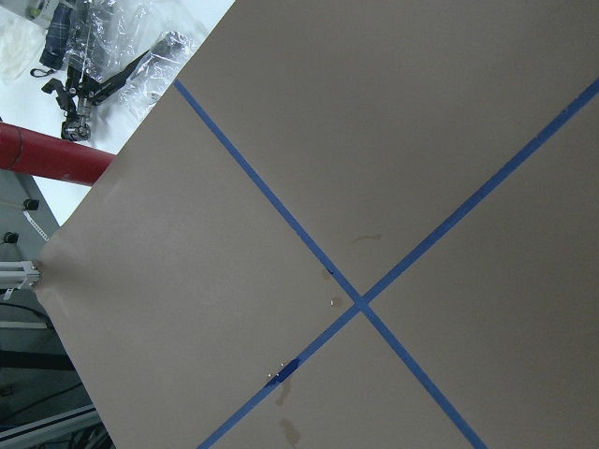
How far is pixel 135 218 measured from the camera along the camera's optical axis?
2.010ft

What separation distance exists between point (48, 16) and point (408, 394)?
2.978 feet

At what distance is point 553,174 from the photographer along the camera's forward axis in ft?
1.30

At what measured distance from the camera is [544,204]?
1.308 ft

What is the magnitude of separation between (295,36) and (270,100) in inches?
3.18

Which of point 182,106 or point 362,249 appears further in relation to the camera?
point 182,106

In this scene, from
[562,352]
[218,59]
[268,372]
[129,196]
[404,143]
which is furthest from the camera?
[129,196]

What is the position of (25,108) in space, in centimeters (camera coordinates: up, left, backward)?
(23.5, 54.7, -86.4)

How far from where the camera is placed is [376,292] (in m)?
0.46

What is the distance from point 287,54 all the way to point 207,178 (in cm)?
18.4

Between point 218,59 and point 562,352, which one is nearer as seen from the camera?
point 562,352

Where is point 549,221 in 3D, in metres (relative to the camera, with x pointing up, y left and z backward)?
(0.005, -0.227, -0.395)

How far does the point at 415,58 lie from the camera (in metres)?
0.46

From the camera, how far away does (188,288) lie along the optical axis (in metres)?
0.56

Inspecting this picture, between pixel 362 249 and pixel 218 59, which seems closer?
pixel 362 249

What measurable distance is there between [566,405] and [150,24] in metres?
0.81

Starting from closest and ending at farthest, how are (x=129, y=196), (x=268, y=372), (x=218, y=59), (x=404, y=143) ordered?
1. (x=404, y=143)
2. (x=268, y=372)
3. (x=218, y=59)
4. (x=129, y=196)

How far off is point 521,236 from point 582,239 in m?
0.05

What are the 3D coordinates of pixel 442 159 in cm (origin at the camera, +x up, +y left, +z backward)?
(6.8, -14.4, -44.1)

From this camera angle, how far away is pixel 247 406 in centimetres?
51.2

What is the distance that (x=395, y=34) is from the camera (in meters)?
0.47

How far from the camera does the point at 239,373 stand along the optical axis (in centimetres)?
52.1

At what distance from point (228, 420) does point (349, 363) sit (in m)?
0.17
